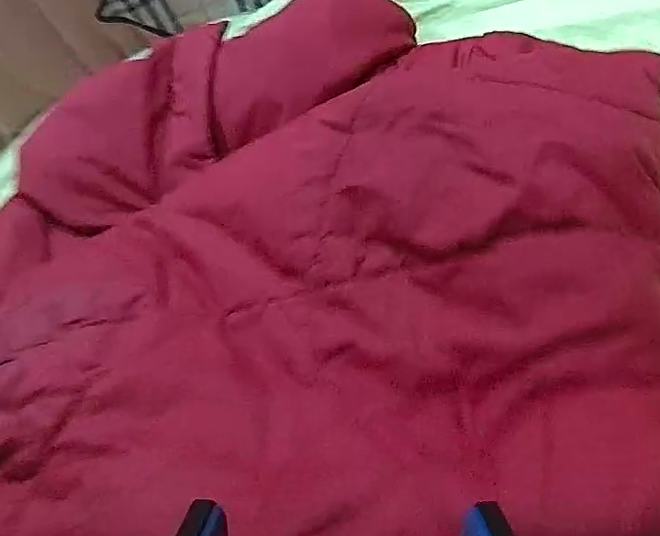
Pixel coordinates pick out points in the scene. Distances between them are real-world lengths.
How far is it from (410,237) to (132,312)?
0.392 ft

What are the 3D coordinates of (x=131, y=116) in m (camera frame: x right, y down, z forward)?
(-0.120, -0.097, 0.326)

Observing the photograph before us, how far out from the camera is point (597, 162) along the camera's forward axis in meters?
0.16

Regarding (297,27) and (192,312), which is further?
(297,27)

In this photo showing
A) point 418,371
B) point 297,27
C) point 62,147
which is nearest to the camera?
point 418,371

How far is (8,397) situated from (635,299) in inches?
10.43

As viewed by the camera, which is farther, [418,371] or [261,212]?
[261,212]

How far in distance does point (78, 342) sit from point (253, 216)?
9.5cm

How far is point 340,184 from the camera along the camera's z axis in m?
0.20

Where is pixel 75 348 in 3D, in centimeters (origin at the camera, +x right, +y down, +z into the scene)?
(-11.0, 3.2, 22.6)

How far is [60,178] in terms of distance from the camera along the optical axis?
332 millimetres

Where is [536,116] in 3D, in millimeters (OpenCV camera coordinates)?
(68, -53, 176)

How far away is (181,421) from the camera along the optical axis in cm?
18.7

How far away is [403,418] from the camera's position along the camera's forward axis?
0.15 m

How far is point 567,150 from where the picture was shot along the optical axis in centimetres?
16.4

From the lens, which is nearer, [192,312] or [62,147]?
[192,312]

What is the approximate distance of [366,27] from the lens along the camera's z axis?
0.940 ft

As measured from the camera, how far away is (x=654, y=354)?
0.439ft

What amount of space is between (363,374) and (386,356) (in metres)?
0.01

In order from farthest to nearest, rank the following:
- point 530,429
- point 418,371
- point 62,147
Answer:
1. point 62,147
2. point 418,371
3. point 530,429

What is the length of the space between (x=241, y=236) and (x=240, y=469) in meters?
0.09

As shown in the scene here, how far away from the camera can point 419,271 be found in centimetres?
17.3

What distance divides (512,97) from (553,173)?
0.04 meters
